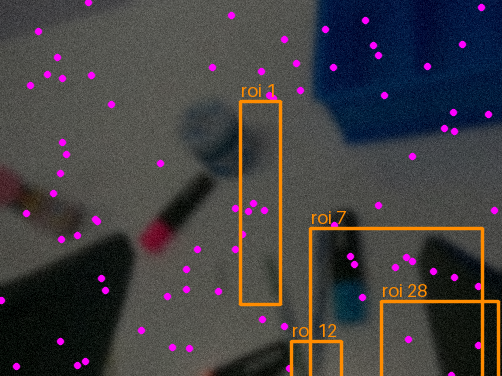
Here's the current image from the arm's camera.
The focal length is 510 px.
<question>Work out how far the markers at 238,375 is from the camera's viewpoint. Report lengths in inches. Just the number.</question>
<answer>17.5</answer>
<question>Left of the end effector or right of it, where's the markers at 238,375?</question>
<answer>left</answer>
